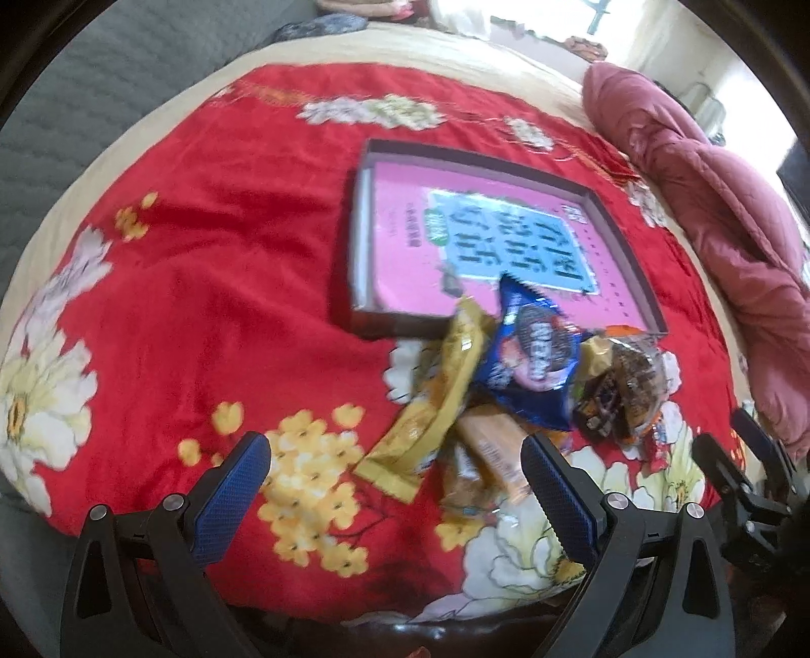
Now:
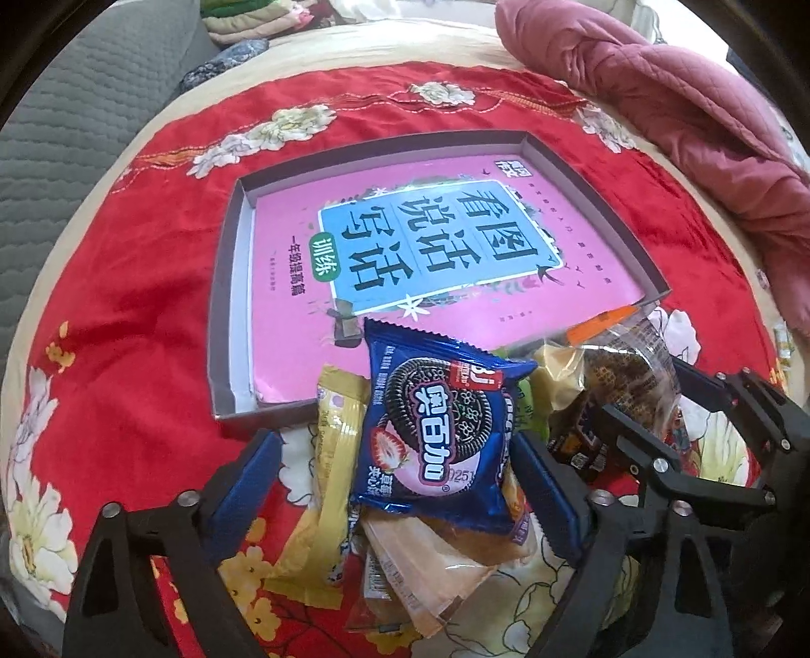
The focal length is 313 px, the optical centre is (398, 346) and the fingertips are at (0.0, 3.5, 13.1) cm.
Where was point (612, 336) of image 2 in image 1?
[630, 340]
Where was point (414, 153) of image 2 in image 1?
[506, 176]
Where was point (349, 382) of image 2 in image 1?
[475, 313]
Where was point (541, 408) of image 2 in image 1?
[581, 374]
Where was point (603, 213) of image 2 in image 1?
[633, 269]
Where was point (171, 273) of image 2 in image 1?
[291, 190]
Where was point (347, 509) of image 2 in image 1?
[461, 399]
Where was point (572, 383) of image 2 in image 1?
[605, 359]
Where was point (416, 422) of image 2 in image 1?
[530, 341]
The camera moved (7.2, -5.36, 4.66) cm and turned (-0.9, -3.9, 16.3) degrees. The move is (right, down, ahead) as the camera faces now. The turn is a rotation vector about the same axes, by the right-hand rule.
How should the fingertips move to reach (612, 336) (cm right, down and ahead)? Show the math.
Match in image 1: (630, 340)
Lens distortion: too large to triangulate
Estimated depth ≈ 12.7 cm
Right of the camera ≈ 10.5 cm
Down from the camera ≈ -0.5 cm
Offset = (right, down, depth) - fingertips = (10.5, -0.5, 12.7) - (0.0, 3.5, 13.1) = (10.5, -4.0, -0.4) cm
Would closing now pinch that exact spot? no
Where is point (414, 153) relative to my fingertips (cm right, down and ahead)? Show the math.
Match in image 1: (506, 176)
Lens distortion: too large to triangulate
Estimated depth ≈ 26.0 cm
Right of the camera ≈ 1.6 cm
Down from the camera ≈ -18.6 cm
Offset = (right, down, depth) - fingertips = (1.6, -18.6, 26.0) - (0.0, 3.5, 13.1) = (1.6, -22.1, 12.9) cm
Would closing now pinch that exact spot? no
